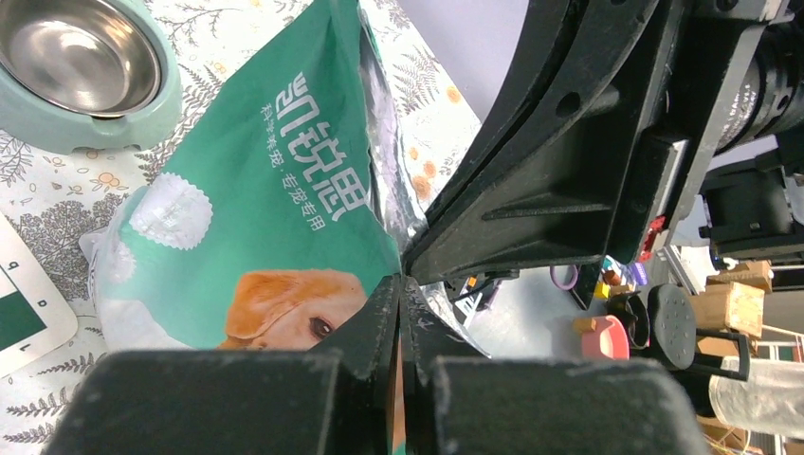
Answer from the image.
- the steel bowl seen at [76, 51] left/right of gripper: left
- remaining stroke from the gripper tips to the steel bowl: 28 centimeters
